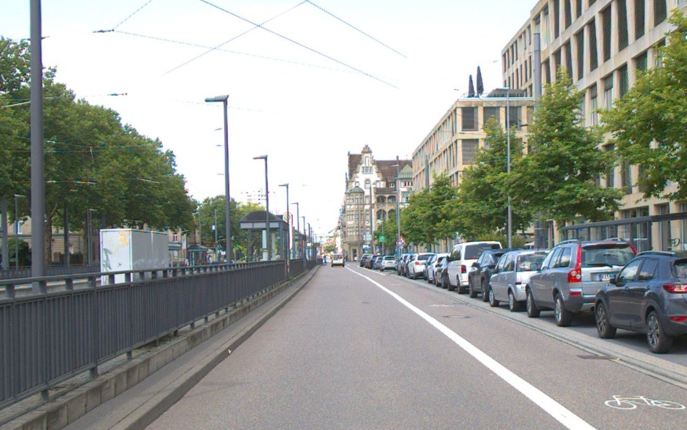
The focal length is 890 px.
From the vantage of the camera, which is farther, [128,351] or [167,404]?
[128,351]

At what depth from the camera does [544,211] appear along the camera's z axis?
37.1 meters

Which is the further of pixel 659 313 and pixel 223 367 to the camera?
pixel 659 313

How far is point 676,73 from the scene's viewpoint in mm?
22630

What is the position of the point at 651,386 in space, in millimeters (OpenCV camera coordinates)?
(3535, 1873, 10035)

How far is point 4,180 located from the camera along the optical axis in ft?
207

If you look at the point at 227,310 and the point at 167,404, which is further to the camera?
the point at 227,310

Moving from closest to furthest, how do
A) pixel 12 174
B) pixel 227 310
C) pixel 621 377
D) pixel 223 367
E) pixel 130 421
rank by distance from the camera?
pixel 130 421
pixel 621 377
pixel 223 367
pixel 227 310
pixel 12 174

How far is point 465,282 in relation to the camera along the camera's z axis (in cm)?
3443

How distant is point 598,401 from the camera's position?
349 inches

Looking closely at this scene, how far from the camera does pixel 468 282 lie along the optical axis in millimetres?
34651

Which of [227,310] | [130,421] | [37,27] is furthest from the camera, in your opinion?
[227,310]

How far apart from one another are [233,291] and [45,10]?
39.5 feet

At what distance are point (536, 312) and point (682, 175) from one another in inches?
200

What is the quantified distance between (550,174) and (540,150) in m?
1.04

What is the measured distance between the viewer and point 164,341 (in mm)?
11554

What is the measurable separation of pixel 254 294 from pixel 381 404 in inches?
623

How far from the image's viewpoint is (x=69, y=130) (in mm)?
67643

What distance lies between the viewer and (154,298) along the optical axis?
1134cm

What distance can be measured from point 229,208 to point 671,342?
1088 cm

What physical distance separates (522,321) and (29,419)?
16100mm

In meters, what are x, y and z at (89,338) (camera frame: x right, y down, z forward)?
(-2.37, 1.10, 8.43)

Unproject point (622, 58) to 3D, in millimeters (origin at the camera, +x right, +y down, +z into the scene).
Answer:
(15059, -8030, 47829)
